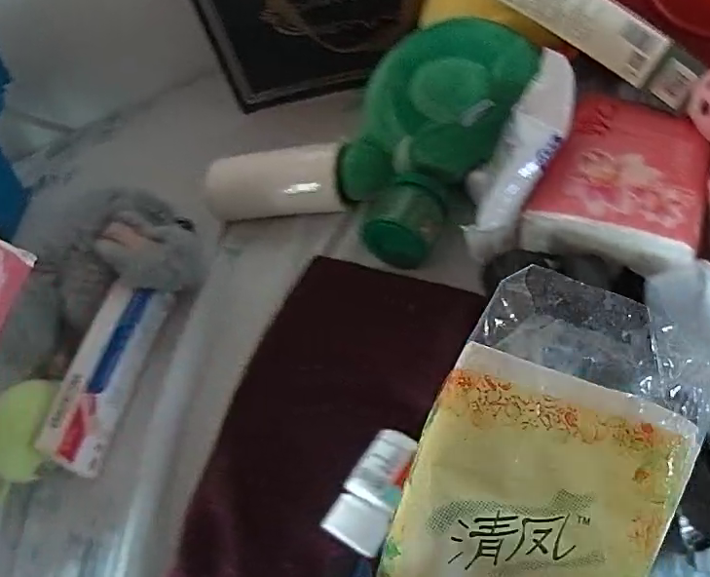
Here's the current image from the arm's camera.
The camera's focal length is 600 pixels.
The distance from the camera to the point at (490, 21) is thirty-three centimetres.
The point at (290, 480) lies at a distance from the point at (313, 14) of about thirty-three centimetres.
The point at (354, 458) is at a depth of twenty-seven centimetres.
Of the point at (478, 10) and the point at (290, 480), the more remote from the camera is the point at (478, 10).
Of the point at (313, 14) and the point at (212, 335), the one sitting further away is the point at (313, 14).
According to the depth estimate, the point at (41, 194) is sixty centimetres from the camera.
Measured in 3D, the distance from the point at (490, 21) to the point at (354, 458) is twenty-six centimetres.
